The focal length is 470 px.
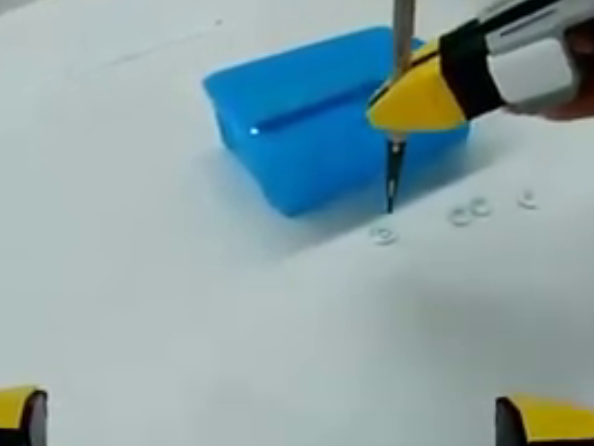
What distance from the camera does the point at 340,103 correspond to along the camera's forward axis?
371 millimetres

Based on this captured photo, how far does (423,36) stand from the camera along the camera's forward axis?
476 mm

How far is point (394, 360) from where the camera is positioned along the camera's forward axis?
0.696 feet

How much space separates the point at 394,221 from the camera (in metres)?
0.278

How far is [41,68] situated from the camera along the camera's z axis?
52.6 centimetres

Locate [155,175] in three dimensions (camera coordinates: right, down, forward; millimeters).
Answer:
(-103, -34, 331)

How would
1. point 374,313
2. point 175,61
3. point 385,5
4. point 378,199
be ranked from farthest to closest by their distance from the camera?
point 385,5
point 175,61
point 378,199
point 374,313

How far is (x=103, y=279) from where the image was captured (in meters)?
0.261

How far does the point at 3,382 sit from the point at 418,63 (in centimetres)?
26.9

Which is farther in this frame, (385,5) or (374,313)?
(385,5)

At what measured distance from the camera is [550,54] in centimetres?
14.7

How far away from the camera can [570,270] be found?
235mm

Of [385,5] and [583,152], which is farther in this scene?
[385,5]

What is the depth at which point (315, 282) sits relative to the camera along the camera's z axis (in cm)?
25.1

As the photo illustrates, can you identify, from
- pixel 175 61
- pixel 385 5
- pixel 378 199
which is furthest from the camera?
pixel 385 5

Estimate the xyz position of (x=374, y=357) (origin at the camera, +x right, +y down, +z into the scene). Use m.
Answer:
(0.036, 0.064, 0.214)

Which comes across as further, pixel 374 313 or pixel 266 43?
pixel 266 43

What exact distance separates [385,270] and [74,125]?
31.7cm

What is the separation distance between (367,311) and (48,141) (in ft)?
1.057

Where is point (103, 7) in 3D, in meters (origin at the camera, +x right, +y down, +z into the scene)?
(-0.332, -0.363, 0.698)

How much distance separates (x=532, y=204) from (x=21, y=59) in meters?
0.658

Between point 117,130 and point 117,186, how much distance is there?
8.3 centimetres

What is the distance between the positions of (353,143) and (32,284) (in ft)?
0.711
